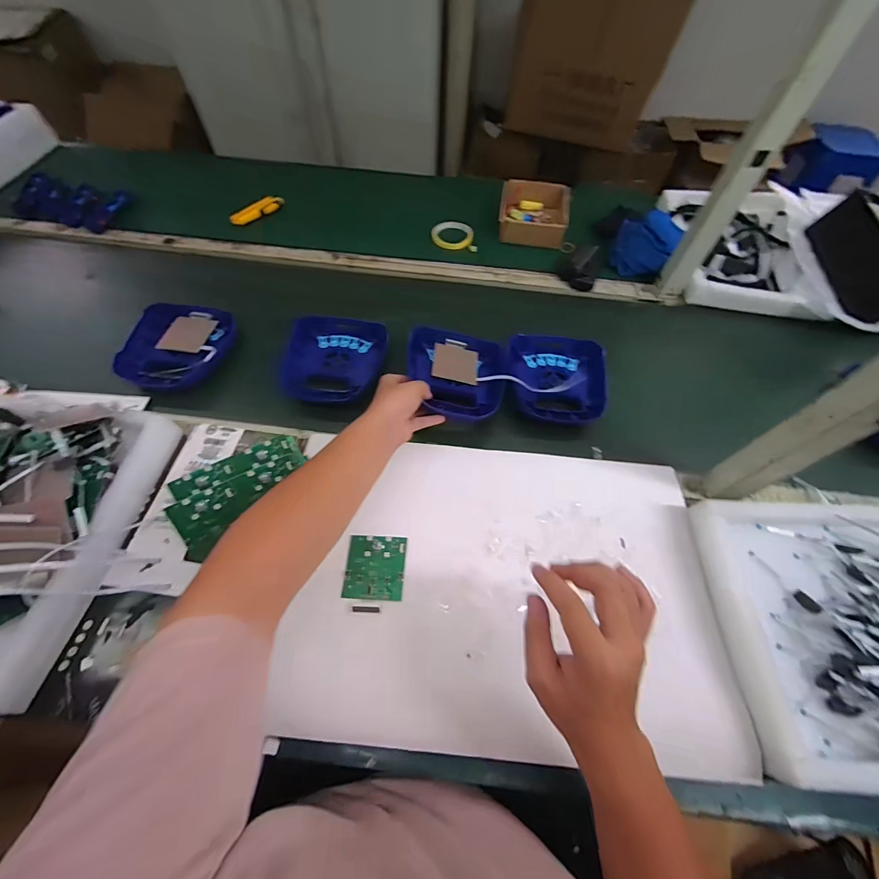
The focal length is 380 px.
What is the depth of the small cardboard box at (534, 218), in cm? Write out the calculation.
Opposite edges: (498, 213), (570, 213)
Actual span ≈ 16.0 cm
Span in pixels = 570 - 498 = 72 px
Distance from the camera = focal length · actual span / span in pixels = 380 · 16.0 / 72 = 84.4 cm
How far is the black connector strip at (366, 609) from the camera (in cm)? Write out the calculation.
Opposite edges: (351, 608), (380, 610)
Actual span ≈ 3.5 cm
Span in pixels = √((380 - 351)² + (610 - 608)²) = 29 px
Distance from the camera = focal length · actual span / span in pixels = 380 · 3.5 / 29 = 45.9 cm
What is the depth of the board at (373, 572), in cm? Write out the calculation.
Opposite edges: (373, 535), (373, 601)
Actual span ≈ 8.4 cm
Span in pixels = 601 - 535 = 66 px
Distance from the camera = focal length · actual span / span in pixels = 380 · 8.4 / 66 = 48.4 cm
